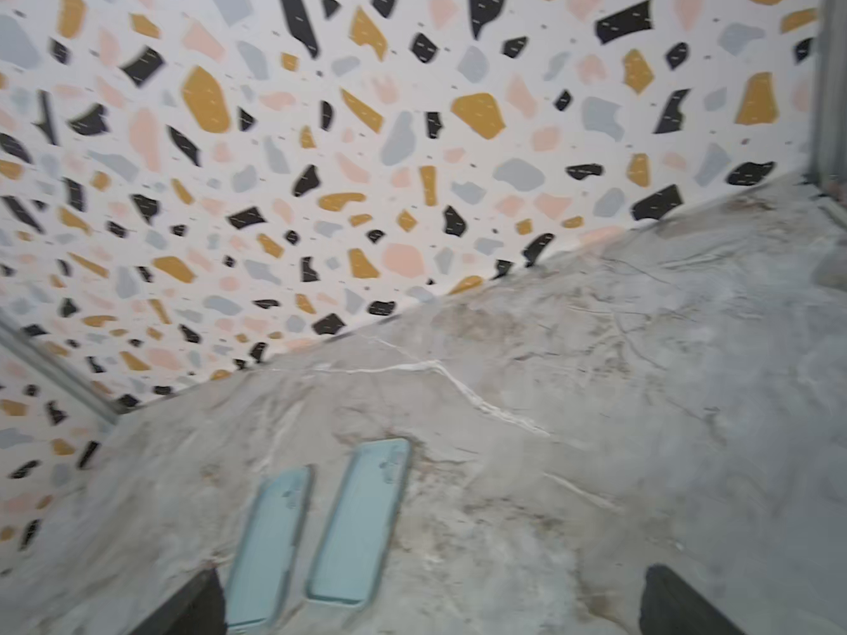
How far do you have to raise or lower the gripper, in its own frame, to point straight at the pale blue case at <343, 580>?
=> down by 0.246 m
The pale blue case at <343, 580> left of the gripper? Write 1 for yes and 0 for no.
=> 1
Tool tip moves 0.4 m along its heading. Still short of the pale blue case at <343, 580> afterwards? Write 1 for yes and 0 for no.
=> 0
